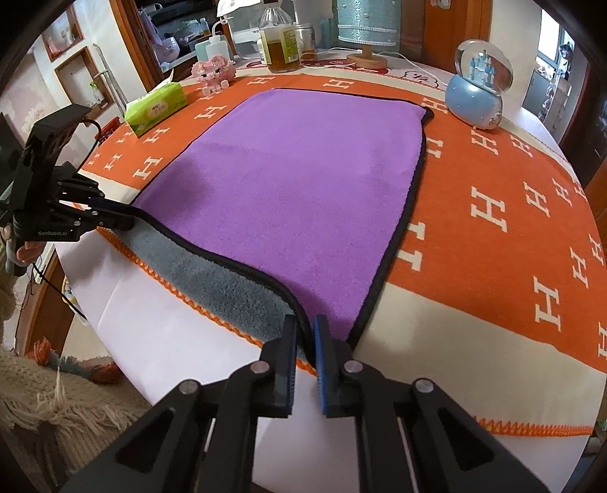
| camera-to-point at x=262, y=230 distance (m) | 0.182 |
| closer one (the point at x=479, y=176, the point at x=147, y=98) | point at x=479, y=176 |
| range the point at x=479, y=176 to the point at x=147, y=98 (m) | 0.574 |
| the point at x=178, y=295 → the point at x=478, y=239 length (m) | 0.260 |
